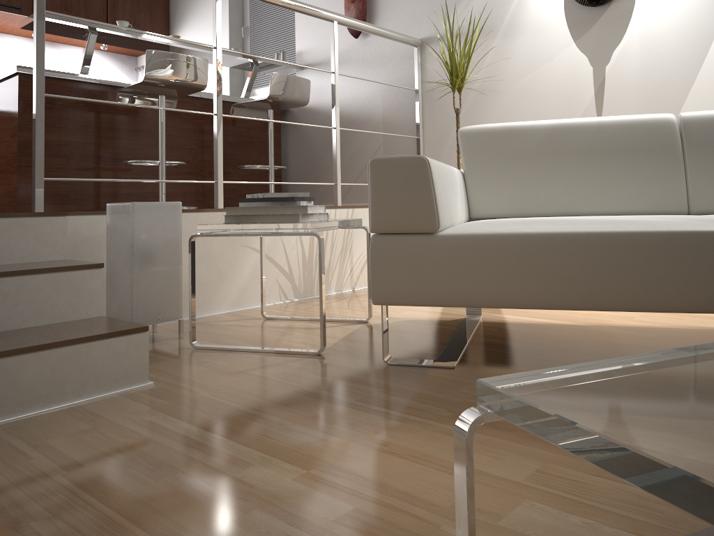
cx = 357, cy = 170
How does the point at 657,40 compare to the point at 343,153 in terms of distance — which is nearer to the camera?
the point at 657,40

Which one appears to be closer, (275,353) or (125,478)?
(125,478)

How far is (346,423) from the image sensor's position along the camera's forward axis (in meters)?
1.26

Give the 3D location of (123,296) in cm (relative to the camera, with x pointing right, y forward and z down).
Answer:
(-78, 205, 42)

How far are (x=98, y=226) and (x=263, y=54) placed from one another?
313 cm

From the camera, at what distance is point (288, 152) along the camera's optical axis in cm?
469

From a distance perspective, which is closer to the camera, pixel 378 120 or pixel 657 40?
pixel 657 40

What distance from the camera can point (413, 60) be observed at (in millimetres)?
3911

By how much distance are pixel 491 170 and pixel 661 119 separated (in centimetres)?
58

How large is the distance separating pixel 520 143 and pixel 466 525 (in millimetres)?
1628

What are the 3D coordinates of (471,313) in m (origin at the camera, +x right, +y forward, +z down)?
(0.45, 2.40, 0.56)

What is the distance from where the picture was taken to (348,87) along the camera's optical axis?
14.1 feet

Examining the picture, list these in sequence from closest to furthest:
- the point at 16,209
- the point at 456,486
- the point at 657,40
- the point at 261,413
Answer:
the point at 456,486
the point at 261,413
the point at 657,40
the point at 16,209

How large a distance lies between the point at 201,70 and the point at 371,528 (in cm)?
292

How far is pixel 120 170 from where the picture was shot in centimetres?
368

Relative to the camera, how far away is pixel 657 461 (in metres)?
0.46

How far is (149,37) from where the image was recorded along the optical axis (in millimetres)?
3675

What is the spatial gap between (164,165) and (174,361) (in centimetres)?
181

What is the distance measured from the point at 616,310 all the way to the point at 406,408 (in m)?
0.54

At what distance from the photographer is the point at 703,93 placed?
2.79 metres

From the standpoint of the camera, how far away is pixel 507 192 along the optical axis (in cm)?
210

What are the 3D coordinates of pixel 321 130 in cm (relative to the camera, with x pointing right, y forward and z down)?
(-26, 446, -29)

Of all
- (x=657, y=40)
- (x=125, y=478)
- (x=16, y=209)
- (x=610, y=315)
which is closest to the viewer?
(x=125, y=478)
